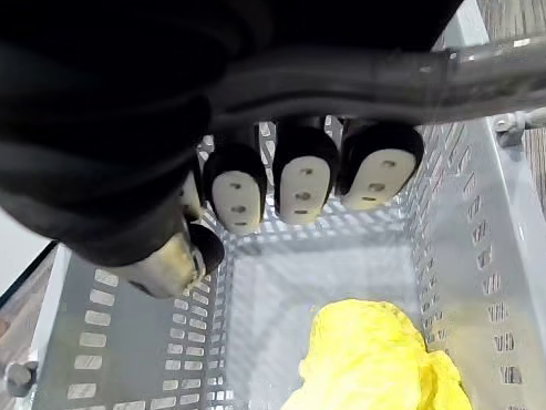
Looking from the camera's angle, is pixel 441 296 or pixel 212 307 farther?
pixel 212 307

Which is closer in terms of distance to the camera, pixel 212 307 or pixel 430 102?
pixel 430 102

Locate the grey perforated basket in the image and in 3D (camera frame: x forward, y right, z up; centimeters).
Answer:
[134,400], at (21.6, -9.7, -13.9)

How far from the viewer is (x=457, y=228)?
0.188 m

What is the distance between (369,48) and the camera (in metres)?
0.068

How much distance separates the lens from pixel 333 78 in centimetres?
6.8

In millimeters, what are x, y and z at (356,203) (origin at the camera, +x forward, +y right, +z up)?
(110, 26, 0)

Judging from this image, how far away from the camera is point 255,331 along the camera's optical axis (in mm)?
335

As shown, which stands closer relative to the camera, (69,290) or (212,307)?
(69,290)

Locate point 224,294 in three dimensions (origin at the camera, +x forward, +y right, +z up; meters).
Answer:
(0.363, -0.054, -0.100)

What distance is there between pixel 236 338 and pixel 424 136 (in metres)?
0.248

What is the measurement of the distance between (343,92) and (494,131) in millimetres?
109

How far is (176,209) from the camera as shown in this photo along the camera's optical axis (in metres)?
0.069

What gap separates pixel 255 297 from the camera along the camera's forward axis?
1.167 feet

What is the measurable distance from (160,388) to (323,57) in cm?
26.9

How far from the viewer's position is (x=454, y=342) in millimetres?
198

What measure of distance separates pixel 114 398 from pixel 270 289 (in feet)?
0.626

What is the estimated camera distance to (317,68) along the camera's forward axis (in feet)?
0.218
